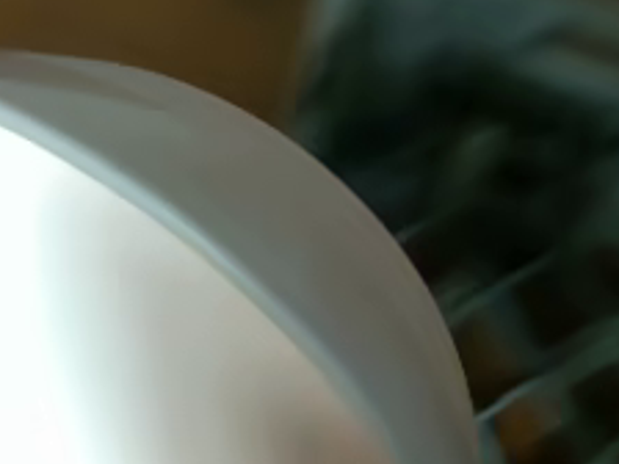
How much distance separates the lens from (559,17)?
29.4 cm

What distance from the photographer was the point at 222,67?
38.6 centimetres

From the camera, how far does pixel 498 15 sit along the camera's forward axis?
30.2cm

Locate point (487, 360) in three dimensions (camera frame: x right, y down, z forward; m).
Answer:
(0.069, 0.049, 0.336)

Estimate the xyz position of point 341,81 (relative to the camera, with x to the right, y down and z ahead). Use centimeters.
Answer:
(1.2, -5.0, 30.4)

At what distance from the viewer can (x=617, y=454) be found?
1.078ft

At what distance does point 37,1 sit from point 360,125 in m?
0.151

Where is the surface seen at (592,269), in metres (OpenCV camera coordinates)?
(0.114, 0.015, 0.349)

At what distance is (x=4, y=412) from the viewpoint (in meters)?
0.144

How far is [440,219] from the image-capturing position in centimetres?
35.2

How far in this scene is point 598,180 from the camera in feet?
1.177

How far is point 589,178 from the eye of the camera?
35.9 cm

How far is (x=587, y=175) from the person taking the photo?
359mm
